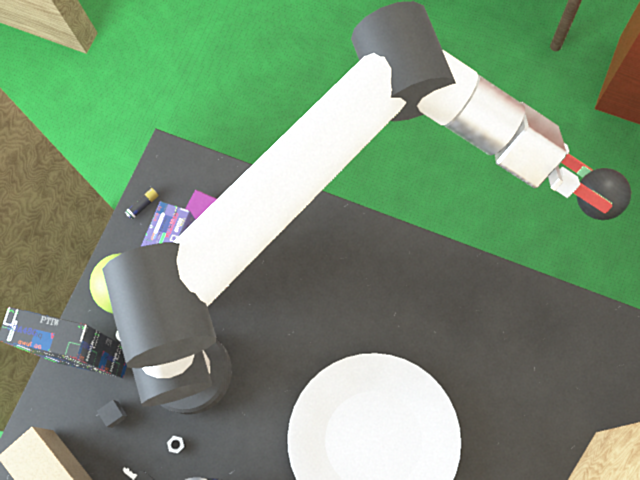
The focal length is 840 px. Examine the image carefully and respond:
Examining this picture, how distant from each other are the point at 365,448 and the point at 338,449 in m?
0.034

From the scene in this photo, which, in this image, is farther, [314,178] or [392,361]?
[392,361]

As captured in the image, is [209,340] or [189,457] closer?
[209,340]

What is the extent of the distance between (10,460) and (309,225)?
478 mm

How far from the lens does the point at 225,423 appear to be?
107.6 cm

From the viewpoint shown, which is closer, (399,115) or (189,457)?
(399,115)

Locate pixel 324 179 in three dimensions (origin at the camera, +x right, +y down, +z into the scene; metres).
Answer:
(0.004, -0.058, 0.798)

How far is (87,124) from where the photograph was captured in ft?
6.768

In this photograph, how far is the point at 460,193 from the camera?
1.956 metres

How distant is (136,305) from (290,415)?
41.0 centimetres

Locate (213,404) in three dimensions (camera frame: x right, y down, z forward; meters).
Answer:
(-0.136, 0.210, 1.069)

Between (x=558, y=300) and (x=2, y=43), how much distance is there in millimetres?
1644

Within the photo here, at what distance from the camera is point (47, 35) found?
2.105 m

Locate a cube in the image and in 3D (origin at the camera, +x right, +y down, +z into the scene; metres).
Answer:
(112, 413), at (-0.264, 0.221, 1.063)

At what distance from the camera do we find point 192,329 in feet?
2.363

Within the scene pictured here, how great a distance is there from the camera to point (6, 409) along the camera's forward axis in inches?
71.91

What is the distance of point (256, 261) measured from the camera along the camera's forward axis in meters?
1.134

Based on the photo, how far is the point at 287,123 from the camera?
2.032 m

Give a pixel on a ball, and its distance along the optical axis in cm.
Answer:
(608, 190), 88.0 cm
